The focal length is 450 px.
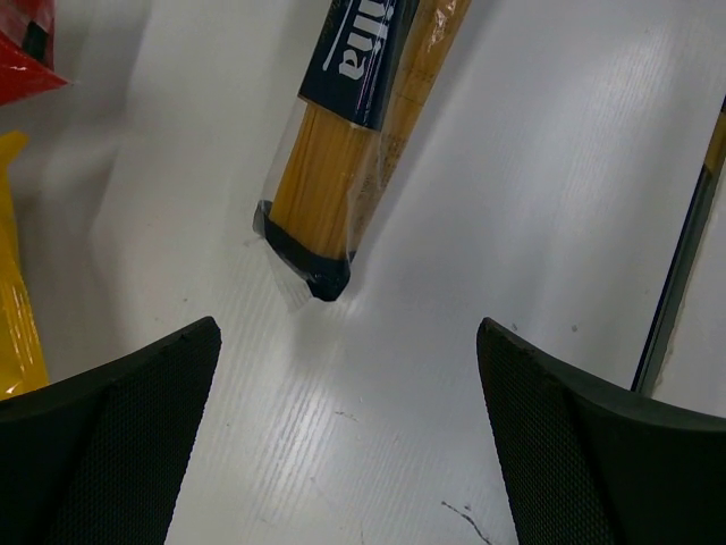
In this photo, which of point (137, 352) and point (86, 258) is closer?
point (137, 352)

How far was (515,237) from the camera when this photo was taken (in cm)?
28.7

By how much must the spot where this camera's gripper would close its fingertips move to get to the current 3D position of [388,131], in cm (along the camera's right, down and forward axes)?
(1.7, -8.1, 4.9)

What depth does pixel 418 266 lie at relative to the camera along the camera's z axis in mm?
288

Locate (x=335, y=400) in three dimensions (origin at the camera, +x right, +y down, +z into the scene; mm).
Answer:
(-18, 79, 285)

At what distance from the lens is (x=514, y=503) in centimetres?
11.5

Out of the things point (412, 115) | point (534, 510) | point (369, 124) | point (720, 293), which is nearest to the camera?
point (534, 510)

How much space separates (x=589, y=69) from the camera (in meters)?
0.292

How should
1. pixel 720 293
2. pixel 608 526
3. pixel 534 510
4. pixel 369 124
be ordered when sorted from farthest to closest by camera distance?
1. pixel 720 293
2. pixel 369 124
3. pixel 534 510
4. pixel 608 526

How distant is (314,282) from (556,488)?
0.477 feet

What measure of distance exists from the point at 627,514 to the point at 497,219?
239mm

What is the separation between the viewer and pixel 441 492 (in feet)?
0.917

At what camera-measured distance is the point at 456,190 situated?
29.0cm

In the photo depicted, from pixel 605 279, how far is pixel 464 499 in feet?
0.544

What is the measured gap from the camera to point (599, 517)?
0.073m

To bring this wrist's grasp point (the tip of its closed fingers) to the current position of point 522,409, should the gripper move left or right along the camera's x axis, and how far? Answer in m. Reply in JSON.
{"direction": "right", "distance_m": 0.045}

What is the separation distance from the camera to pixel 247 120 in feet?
0.974

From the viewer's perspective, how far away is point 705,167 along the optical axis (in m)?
0.286

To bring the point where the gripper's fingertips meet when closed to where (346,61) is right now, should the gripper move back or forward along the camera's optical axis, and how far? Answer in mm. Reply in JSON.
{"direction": "forward", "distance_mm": 27}

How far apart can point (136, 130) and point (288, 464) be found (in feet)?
0.800

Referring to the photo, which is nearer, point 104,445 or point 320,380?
point 104,445

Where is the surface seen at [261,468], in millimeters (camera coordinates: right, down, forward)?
(-65, 122, 283)

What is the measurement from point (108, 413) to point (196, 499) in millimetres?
232

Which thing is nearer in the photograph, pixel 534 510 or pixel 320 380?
pixel 534 510

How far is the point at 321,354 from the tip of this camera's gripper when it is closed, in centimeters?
14.3

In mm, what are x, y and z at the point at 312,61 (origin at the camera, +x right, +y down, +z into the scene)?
(-21, -89, 185)

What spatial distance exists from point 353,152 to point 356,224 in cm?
3.6
